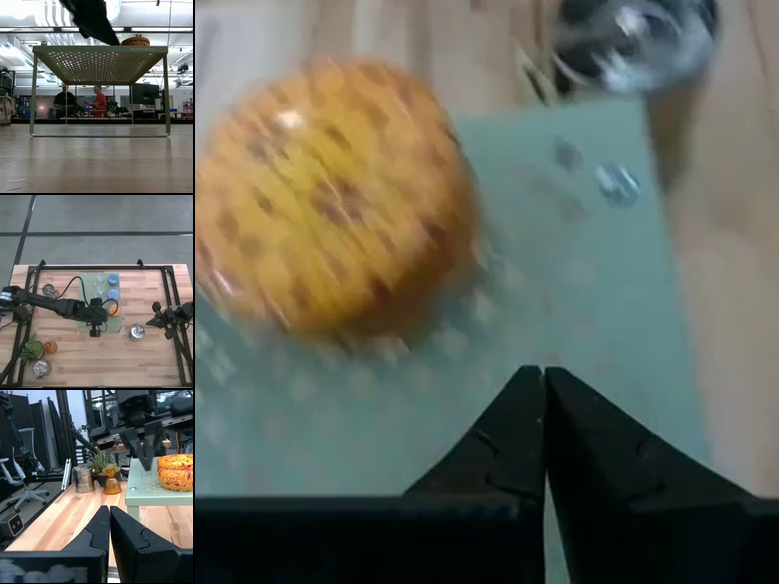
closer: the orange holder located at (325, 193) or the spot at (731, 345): The orange holder located at (325, 193).
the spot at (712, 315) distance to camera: 27 cm.
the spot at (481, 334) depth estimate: 13 cm.
